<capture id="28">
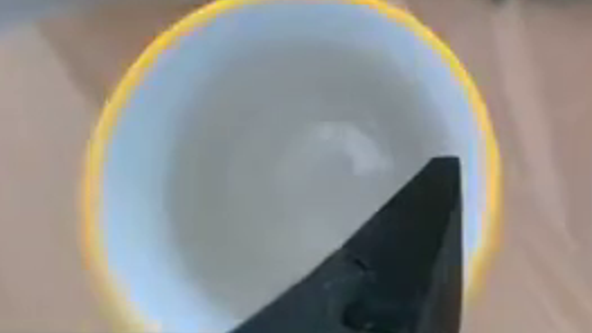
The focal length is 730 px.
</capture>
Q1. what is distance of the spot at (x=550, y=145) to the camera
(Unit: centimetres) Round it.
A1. 30 centimeters

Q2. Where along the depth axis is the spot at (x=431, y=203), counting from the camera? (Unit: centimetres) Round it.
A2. 9 centimeters

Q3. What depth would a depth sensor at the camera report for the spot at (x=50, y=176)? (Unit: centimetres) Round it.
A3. 27 centimeters

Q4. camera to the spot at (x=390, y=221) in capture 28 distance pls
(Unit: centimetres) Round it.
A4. 8 centimeters

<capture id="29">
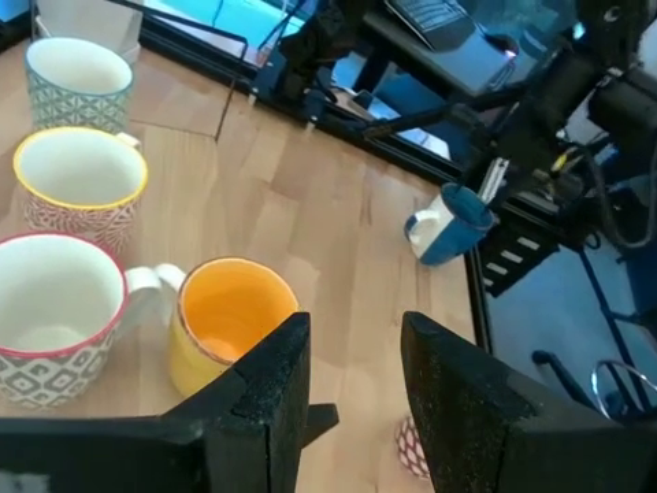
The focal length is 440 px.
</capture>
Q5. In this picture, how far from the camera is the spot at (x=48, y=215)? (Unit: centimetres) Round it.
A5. 29 centimeters

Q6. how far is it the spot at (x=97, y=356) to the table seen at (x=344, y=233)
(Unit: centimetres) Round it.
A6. 42 centimeters

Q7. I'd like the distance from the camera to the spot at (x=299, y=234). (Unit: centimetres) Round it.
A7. 60 centimeters

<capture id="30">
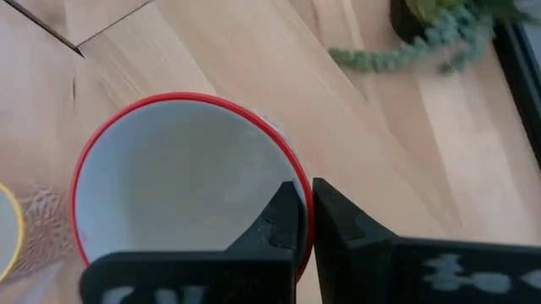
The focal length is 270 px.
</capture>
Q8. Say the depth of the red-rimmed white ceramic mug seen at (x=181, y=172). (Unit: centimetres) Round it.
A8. 11 centimeters

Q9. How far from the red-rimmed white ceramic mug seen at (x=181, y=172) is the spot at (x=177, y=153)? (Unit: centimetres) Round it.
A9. 1 centimeter

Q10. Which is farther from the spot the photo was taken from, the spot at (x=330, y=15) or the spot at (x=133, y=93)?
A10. the spot at (x=330, y=15)

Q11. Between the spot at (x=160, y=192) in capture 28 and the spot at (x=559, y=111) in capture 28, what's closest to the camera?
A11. the spot at (x=160, y=192) in capture 28

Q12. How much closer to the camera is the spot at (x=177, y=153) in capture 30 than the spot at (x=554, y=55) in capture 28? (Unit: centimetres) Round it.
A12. 19 centimeters

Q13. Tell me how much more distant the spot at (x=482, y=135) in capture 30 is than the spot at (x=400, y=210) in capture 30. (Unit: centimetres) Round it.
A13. 5 centimeters

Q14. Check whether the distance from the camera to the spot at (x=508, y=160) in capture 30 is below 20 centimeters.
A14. no

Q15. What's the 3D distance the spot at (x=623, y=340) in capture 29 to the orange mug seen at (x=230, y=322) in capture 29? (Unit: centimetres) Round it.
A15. 274 centimeters

